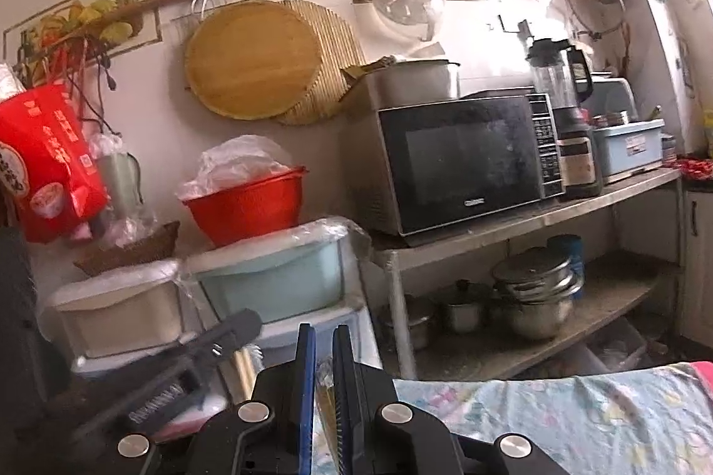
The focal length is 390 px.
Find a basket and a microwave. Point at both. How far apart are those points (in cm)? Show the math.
Basket: at (265, 205), depth ≈ 76.4 cm
Microwave: at (428, 165), depth ≈ 75.5 cm
Offset across the image ≈ 34.1 cm
Depth offset = 76.4 − 75.5 = 0.9 cm
Straight-line distance = √(offset across the image² + depth offset²) = √(34.1² + 0.9²) = 34.1 cm
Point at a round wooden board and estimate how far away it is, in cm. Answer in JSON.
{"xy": [255, 58], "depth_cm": 97.0}
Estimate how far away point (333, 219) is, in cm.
75.1
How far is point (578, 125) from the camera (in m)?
0.82
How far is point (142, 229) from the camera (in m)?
0.77
